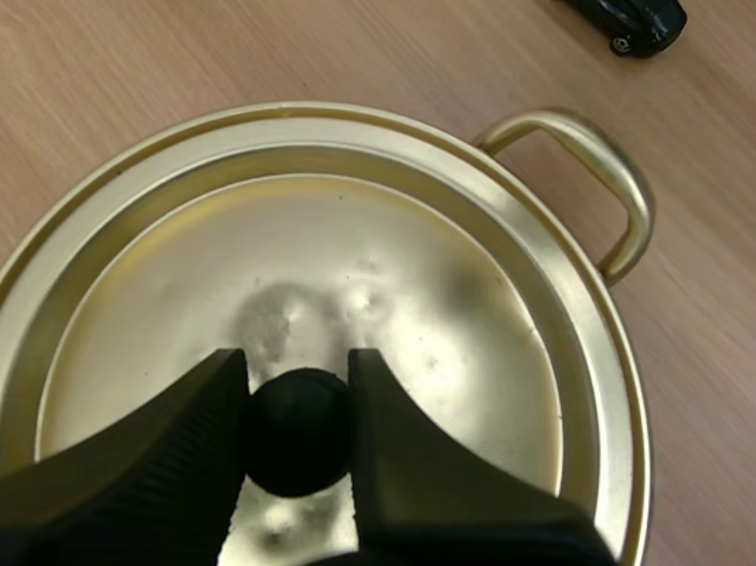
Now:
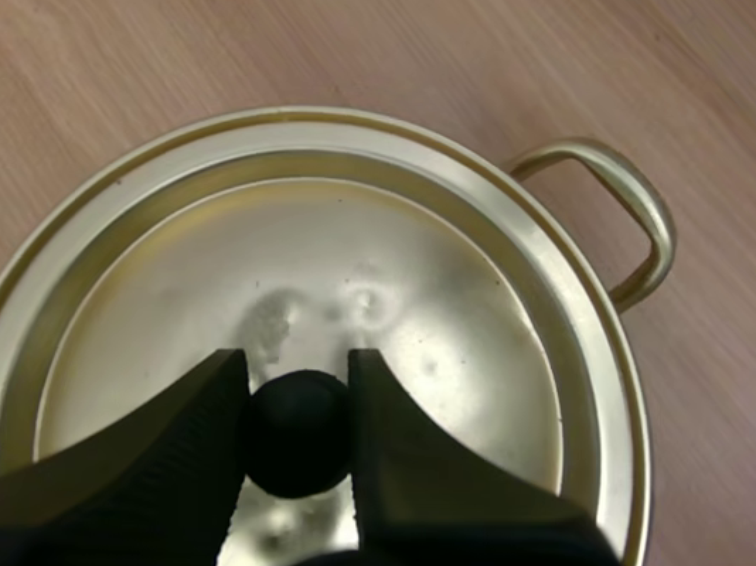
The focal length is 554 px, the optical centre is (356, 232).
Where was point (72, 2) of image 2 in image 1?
[31, 12]
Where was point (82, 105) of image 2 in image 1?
[43, 115]
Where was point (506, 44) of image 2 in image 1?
[477, 32]
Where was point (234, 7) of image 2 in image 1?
[196, 10]
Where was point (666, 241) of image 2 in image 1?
[643, 211]
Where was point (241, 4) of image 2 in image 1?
[203, 6]
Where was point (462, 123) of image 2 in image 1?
[435, 114]
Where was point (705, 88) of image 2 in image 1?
[686, 65]
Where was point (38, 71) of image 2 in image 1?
out of view
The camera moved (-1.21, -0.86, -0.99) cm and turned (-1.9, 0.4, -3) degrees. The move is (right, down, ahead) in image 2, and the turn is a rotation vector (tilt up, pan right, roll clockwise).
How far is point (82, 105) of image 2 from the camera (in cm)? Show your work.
Same point in image 1: (43, 115)
Lens distortion: small
Corrected for the turn = (43, 115) rotated by (1.9, -0.4, 3) degrees = (42, 79)
Shift in x = 42 - 82 = -40 px
Pixels from centre = 42 - 356 = -314 px
Depth = (focal length * move right - pixels from centre * move ahead) / shift = (554 * (-1.21) - (-314) * (-0.99)) / (-40) = (-670.34 - 310.86) / (-40) = -981.2 / (-40) = 24.5 cm
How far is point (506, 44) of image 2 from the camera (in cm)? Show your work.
Same point in image 1: (477, 32)
Lens distortion: small
Corrected for the turn = (477, 32) rotated by (1.9, -0.4, 3) degrees = (485, 18)
Shift in y = 18 - 44 = -26 px
Pixels from centre = 18 - 232 = -214 px
Depth = (focal length * move down - pixels from centre * move ahead) / shift = (554 * (-0.86) - (-214) * (-0.99)) / (-26) = (-476.44 - 211.86) / (-26) = -688.3 / (-26) = 26.5 cm
